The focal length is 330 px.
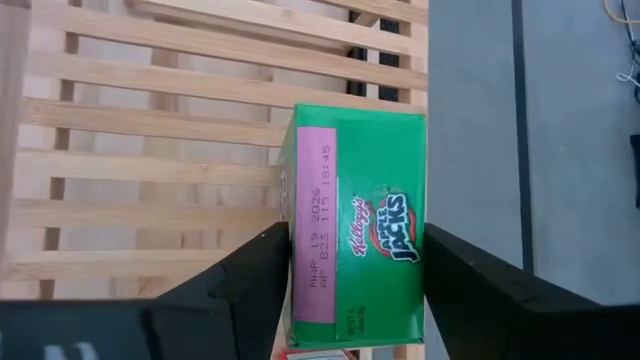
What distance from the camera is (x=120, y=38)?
0.180 m

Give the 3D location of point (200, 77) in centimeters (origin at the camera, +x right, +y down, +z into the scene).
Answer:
(-7.3, -6.2, 19.2)

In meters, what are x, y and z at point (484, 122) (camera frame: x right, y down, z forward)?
(0.734, -0.272, 1.483)

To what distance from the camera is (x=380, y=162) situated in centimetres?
9.5

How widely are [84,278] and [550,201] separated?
1.895 metres

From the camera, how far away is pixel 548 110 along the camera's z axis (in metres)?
1.628

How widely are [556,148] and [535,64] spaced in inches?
17.13

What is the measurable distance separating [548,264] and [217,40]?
1.854 meters

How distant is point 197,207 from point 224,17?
119 millimetres

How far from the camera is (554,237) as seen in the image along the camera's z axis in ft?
5.217

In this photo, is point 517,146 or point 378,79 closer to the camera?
point 378,79

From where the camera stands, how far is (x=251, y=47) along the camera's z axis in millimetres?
205

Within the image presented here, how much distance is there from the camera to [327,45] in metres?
0.230

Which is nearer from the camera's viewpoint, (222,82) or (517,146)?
(222,82)

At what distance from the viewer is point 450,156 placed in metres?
1.410

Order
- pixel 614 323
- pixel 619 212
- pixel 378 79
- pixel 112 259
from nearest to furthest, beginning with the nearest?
1. pixel 614 323
2. pixel 112 259
3. pixel 378 79
4. pixel 619 212

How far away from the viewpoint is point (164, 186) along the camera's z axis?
0.628 ft

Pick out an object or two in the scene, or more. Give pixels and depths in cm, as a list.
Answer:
- green cereal box [356,225]: 9.3 cm
